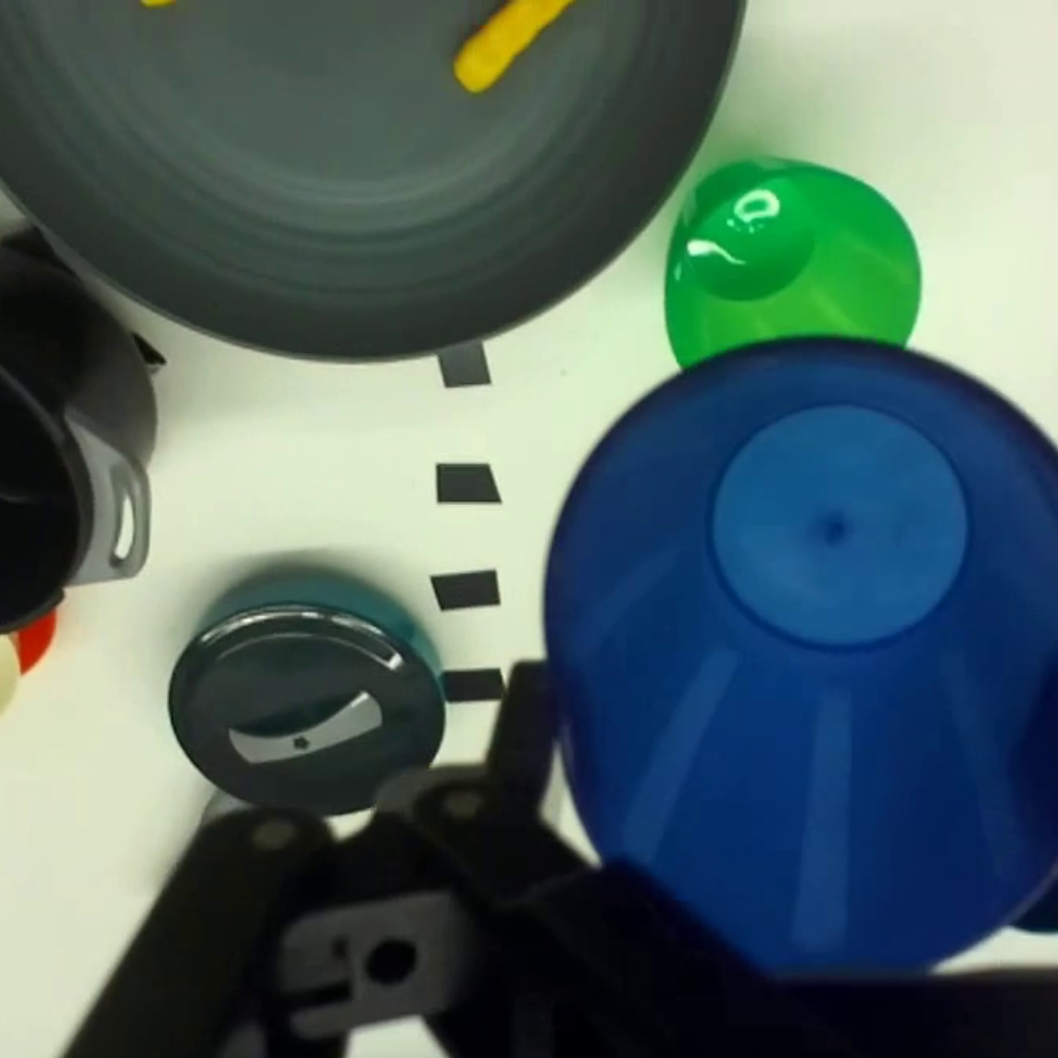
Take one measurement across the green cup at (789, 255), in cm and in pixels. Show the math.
Actual span ≈ 8.1 cm
Endpoints: (666, 267), (915, 243)
Apparent span = √((915 − 666)² + (267 − 243)²) = 250 px
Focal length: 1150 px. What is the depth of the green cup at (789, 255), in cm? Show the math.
Depth = focal length × actual span / apparent span = 1150 × 8.1 / 250 = 37.3 cm
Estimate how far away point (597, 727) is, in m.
0.154
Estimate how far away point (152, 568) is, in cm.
46.8
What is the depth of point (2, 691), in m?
0.448
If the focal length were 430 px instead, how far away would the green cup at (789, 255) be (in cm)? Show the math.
Depth = focal length × actual span / apparent span = 430 × 8.1 / 250 = 13.9 cm
